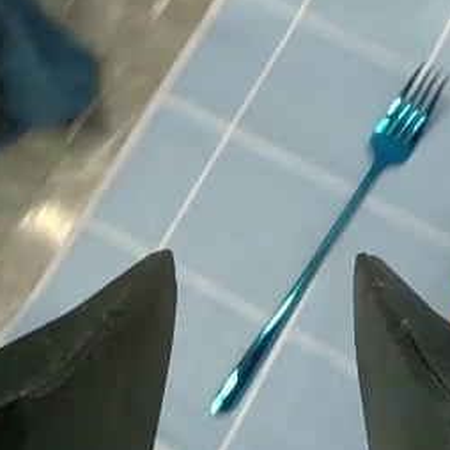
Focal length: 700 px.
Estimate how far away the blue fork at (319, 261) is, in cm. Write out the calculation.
Physical size ≈ 21.7 cm
Edge pixels: (231, 410), (435, 70)
Size in the image = sqrt((435 - 231)^2 + (410 - 70)^2) = 397 px
Distance = focal length * physical size / size in the image = 700 * 21.7 / 397 = 38.3 cm
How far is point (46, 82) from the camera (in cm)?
40.6
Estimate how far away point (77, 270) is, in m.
0.38
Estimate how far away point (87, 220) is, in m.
0.39
